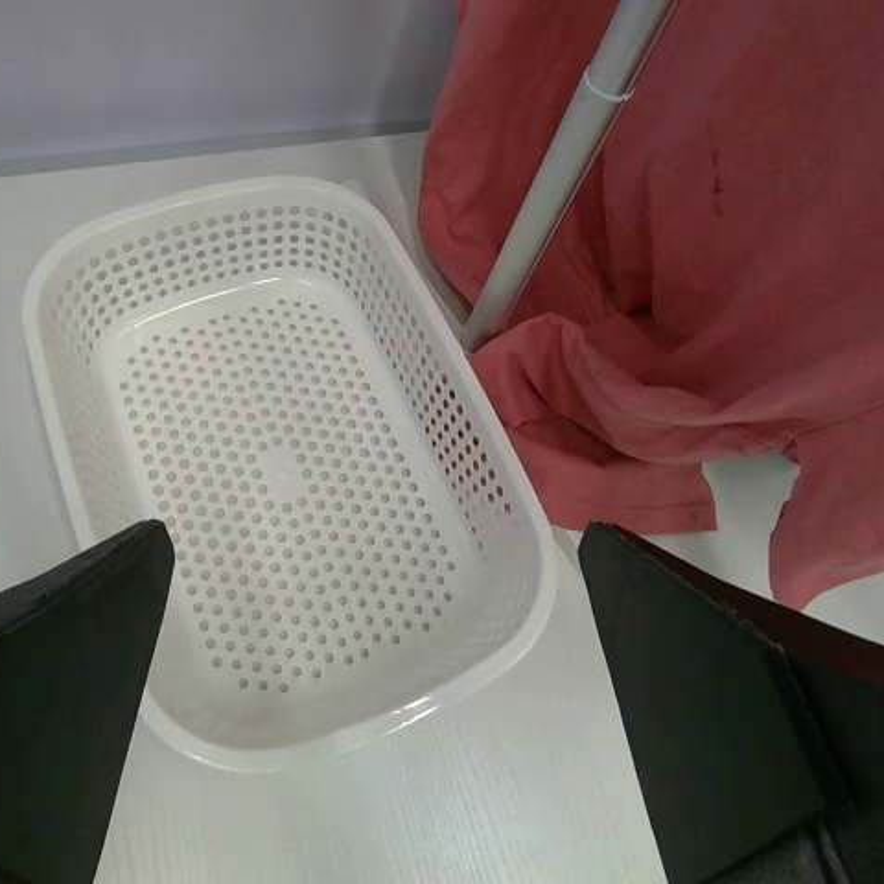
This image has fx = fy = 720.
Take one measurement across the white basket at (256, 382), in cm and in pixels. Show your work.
Real span: about 24.3 cm
Edges: (78, 538), (480, 387)
Span in the image = sqrt((480 - 78)^2 + (538 - 387)^2) = 429 px
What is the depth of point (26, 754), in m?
0.090
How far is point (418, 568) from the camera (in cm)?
47.3
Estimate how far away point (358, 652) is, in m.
0.444
